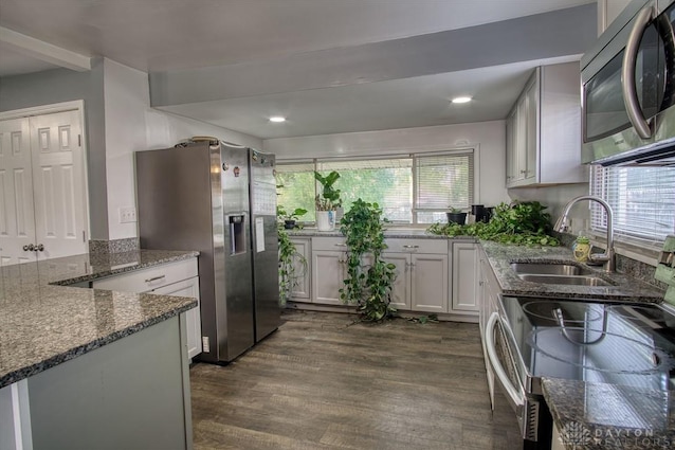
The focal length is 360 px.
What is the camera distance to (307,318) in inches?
155

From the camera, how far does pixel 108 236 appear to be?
2.70 m

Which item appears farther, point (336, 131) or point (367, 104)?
point (336, 131)

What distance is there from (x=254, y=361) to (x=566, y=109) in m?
2.86

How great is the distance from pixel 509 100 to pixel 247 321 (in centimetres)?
293

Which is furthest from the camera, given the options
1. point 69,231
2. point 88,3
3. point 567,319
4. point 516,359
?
point 69,231

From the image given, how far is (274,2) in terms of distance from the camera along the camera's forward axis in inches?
76.8

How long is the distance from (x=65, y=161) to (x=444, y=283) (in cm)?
349

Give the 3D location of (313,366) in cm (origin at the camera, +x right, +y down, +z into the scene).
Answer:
(-18, 108, 276)

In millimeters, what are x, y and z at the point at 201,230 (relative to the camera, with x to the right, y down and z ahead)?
(-1031, 40, 2738)

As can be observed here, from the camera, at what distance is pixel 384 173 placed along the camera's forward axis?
14.7 ft

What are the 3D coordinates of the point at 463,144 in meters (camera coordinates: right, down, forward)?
(1.43, -0.91, 4.07)

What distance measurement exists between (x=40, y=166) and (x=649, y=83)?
3.72 m

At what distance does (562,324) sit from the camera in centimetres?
108

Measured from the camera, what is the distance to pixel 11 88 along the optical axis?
295 centimetres

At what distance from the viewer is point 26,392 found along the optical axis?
891 millimetres

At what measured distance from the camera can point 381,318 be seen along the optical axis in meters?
3.77

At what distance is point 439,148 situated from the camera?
13.7 ft

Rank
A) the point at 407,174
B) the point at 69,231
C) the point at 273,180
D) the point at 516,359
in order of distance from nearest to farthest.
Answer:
the point at 516,359, the point at 69,231, the point at 273,180, the point at 407,174

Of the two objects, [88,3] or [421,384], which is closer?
[88,3]

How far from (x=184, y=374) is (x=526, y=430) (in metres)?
1.17

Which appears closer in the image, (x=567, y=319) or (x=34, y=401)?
(x=34, y=401)

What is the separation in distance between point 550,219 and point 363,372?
2.08 meters
